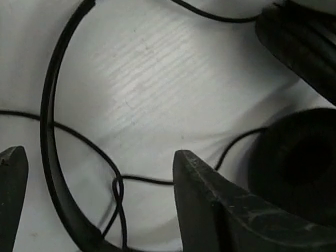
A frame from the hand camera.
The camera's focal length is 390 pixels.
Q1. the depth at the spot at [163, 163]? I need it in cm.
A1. 22.2 cm.

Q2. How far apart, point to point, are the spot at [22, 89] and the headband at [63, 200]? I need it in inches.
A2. 2.4 in.

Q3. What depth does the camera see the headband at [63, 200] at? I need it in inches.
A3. 7.8 in.

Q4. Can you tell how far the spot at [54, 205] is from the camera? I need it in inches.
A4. 7.7 in.

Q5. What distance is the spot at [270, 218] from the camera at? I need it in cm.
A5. 8.6 cm.

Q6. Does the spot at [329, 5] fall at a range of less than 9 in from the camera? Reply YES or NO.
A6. YES.

